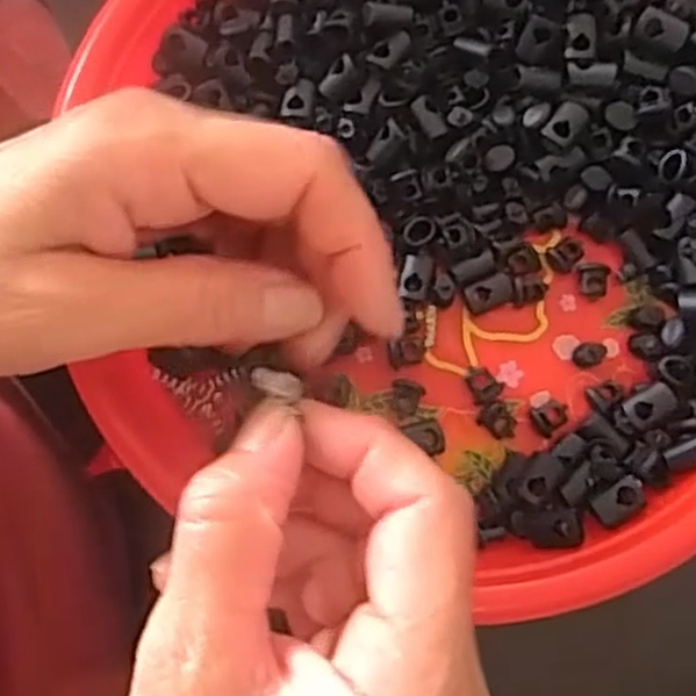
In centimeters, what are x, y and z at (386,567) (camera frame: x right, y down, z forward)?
(0.8, 4.5, 18.5)

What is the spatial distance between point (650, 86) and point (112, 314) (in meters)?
0.178

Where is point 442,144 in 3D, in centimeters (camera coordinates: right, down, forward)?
(3.0, -6.4, 27.6)

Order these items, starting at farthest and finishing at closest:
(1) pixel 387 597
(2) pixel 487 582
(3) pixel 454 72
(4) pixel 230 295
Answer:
(3) pixel 454 72 > (2) pixel 487 582 > (4) pixel 230 295 > (1) pixel 387 597

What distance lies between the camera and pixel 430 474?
193 millimetres

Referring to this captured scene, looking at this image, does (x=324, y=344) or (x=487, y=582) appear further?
(x=487, y=582)

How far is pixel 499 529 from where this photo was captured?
0.876ft

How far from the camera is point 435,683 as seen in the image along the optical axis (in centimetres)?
17.2

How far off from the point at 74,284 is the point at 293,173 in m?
0.052

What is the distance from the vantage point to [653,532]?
9.88 inches

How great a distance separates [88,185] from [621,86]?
169 mm

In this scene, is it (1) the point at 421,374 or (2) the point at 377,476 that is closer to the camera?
(2) the point at 377,476

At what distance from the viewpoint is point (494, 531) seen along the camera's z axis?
0.267 meters

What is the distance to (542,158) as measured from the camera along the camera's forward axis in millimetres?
272

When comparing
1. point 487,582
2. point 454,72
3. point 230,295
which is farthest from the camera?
point 454,72

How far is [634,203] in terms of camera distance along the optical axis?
10.66 inches

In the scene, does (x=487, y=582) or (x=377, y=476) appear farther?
(x=487, y=582)

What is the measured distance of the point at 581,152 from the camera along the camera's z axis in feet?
0.888

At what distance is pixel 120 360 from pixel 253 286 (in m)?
0.076

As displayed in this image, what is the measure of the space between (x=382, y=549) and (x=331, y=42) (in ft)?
0.536

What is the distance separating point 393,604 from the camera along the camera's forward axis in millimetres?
180

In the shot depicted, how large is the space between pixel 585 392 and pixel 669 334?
0.102 ft

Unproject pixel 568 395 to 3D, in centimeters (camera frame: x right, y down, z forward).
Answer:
(6.9, 1.4, 27.8)
